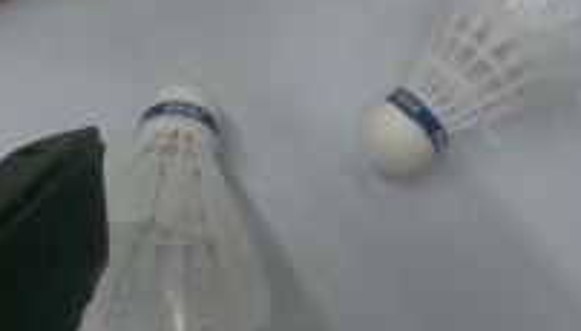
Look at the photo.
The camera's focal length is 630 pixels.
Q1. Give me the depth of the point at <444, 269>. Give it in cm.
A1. approx. 20.3 cm

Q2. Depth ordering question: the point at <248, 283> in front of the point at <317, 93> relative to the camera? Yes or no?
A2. yes

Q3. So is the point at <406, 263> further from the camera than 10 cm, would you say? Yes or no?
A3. yes

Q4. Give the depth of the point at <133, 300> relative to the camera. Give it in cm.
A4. approx. 18.7 cm

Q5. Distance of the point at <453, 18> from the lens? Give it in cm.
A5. approx. 20.6 cm

